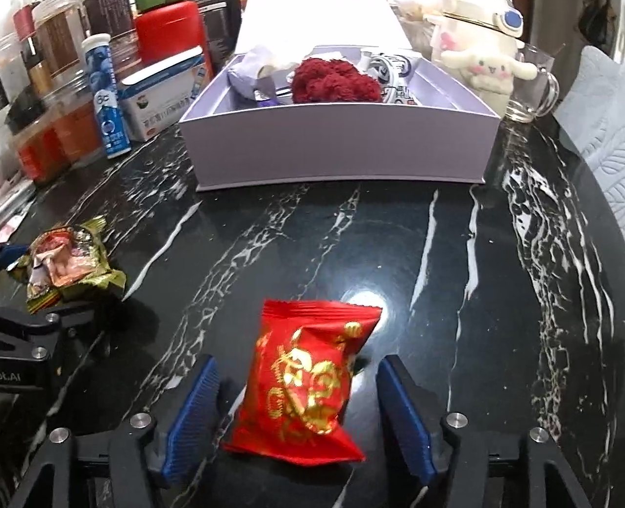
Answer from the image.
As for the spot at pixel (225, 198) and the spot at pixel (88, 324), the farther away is the spot at pixel (225, 198).
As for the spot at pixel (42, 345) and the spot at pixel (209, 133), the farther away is the spot at pixel (209, 133).
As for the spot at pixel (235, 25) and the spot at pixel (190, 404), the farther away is the spot at pixel (235, 25).
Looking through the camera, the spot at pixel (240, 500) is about 87 millimetres away.
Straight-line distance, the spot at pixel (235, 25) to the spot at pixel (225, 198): 394 millimetres.
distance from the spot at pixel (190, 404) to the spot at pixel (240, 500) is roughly 52 millimetres
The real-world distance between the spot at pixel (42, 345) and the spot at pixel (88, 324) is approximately 34 millimetres.
